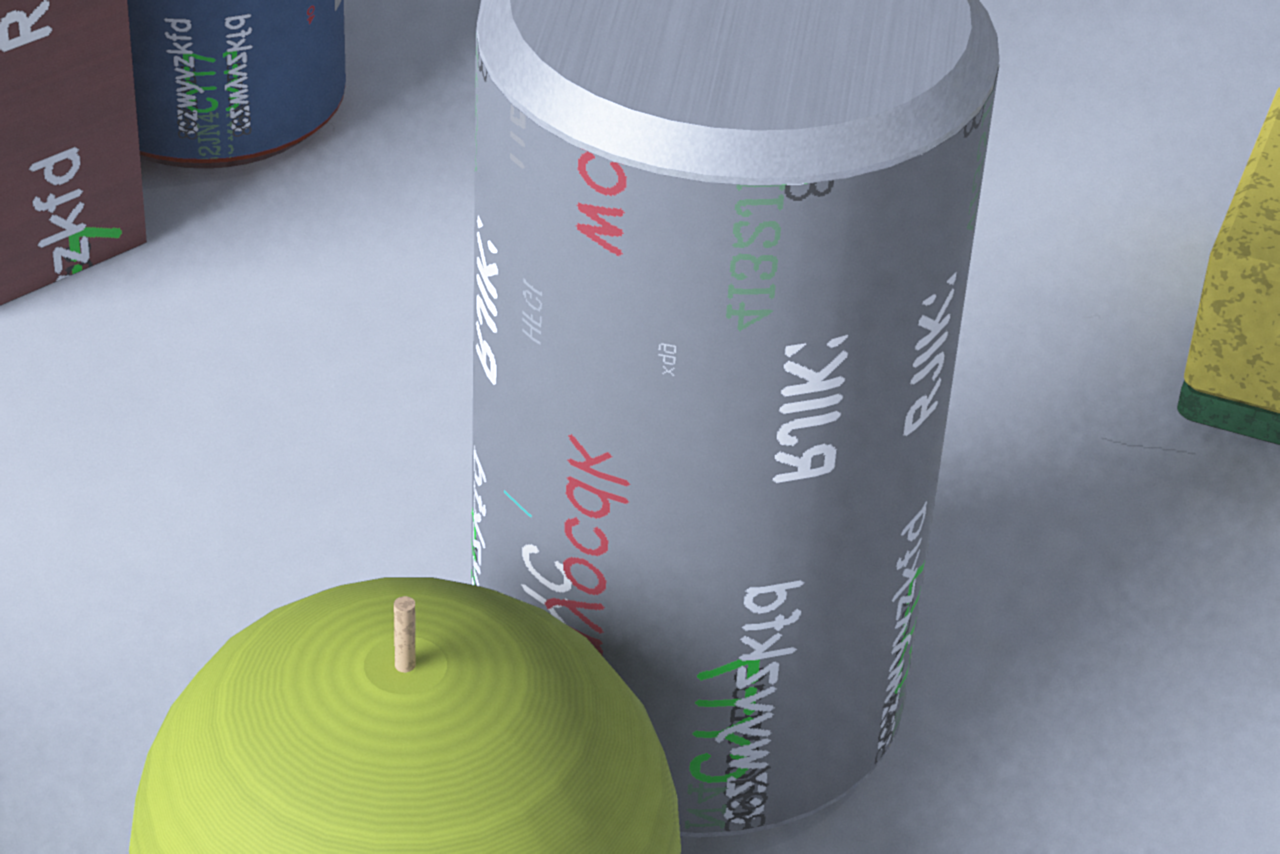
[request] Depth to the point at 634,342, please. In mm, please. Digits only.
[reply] 346
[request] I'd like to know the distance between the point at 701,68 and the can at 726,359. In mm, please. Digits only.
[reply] 36
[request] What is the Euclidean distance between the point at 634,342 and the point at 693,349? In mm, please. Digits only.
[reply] 8
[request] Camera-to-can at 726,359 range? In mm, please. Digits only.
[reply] 345
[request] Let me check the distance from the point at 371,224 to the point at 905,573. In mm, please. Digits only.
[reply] 167
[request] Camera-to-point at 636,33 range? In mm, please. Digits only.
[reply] 344
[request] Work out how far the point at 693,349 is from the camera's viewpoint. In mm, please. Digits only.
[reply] 344
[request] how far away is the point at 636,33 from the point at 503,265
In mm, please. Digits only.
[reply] 35
